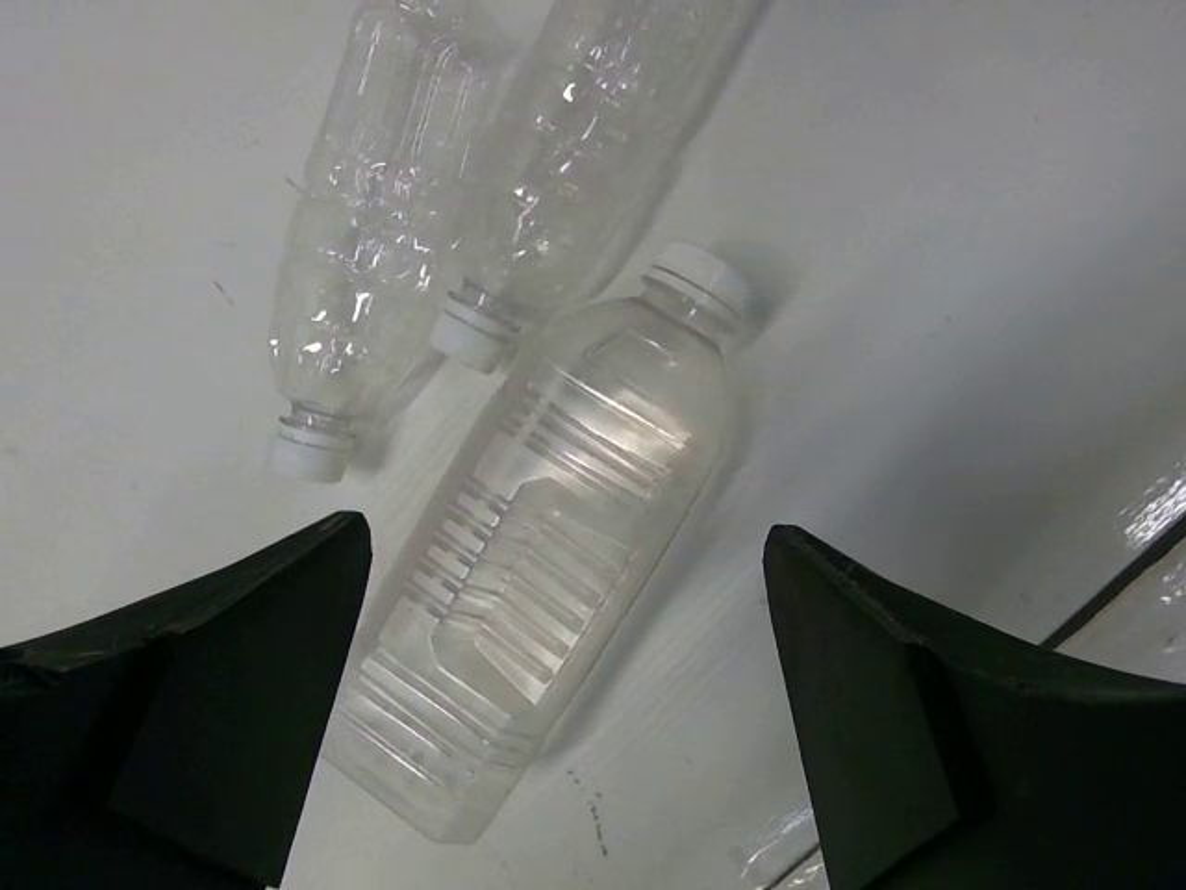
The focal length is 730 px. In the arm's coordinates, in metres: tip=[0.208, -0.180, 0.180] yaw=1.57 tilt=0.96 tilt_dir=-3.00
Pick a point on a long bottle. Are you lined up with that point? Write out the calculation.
Long bottle: pixel (562, 501)
Spot straight below the gripper: (634, 521)
Error right in the picture: about -0.024 m
Error up in the picture: about 0.007 m
Picture right, in the arm's axes = (cos(yaw), sin(yaw)) = (cos(1.57), sin(1.57)) = (0.001, 1.000)
Picture up, in the arm's axes = (-sin(yaw), cos(yaw)) = (-1.000, 0.001)
Move = error right * picture right + error up * picture up = -0.024 * (0.001, 1.000) + 0.007 * (-1.000, 0.001) = (-0.007, -0.024) m
Target = tip + move = (0.208, -0.180) + (-0.007, -0.024) = (0.201, -0.204) m
Distance to move = sqrt((-0.007)^2 + (-0.024)^2) = 0.025 m
Lined up (within 0.02 m)? 0.025 >= 0.02, so no
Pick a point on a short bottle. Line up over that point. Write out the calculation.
Short bottle: pixel (360, 288)
Spot straight below the gripper: (634, 521)
Error right in the picture: about -0.132 m
Error up in the picture: about 0.101 m
Picture right, in the arm's axes = (cos(yaw), sin(yaw)) = (cos(1.57), sin(1.57)) = (0.001, 1.000)
Picture up, in the arm's axes = (-sin(yaw), cos(yaw)) = (-1.000, 0.001)
Move = error right * picture right + error up * picture up = -0.132 * (0.001, 1.000) + 0.101 * (-1.000, 0.001) = (-0.101, -0.132) m
Target = tip + move = (0.208, -0.180) + (-0.101, -0.132) = (0.107, -0.312) m
Distance to move = sqrt((-0.101)^2 + (-0.132)^2) = 0.166 m
Already lined up (within 0.02 m)? 0.166 >= 0.02, so no
